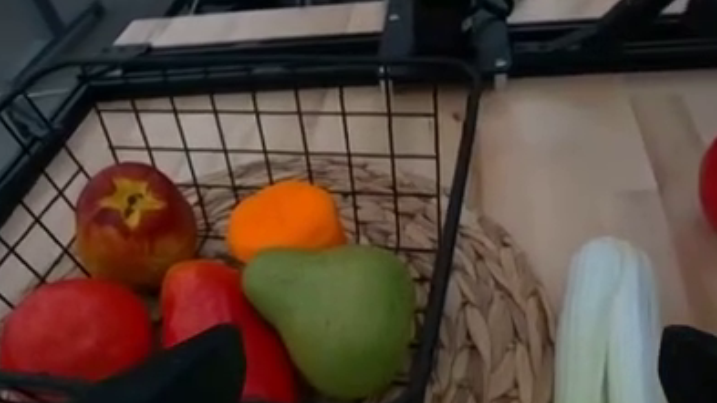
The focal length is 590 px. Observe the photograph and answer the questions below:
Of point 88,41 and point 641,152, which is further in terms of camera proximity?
point 88,41

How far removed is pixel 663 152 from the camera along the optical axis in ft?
1.49

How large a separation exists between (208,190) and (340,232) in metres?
0.18

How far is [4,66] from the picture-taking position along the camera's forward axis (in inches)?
108.52

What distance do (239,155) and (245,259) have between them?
0.668ft

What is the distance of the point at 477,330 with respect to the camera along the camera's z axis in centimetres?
34.3

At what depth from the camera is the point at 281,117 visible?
22.46 inches

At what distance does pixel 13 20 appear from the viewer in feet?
10.21

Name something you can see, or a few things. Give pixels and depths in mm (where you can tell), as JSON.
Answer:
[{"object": "green pear", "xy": [338, 310], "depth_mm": 285}, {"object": "basket", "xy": [263, 103]}]

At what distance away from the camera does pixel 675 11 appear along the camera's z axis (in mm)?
579

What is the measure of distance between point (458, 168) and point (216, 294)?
0.467 ft

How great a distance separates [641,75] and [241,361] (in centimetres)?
53.6

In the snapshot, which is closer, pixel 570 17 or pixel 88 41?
pixel 570 17

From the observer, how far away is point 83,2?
120.82 inches

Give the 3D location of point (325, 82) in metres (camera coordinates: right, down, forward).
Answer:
(-0.031, -0.115, 0.597)

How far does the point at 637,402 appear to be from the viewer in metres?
0.26

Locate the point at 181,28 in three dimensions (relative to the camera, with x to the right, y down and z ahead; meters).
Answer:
(-0.209, -0.205, 0.745)

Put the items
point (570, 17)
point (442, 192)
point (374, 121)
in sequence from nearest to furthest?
point (442, 192) → point (374, 121) → point (570, 17)
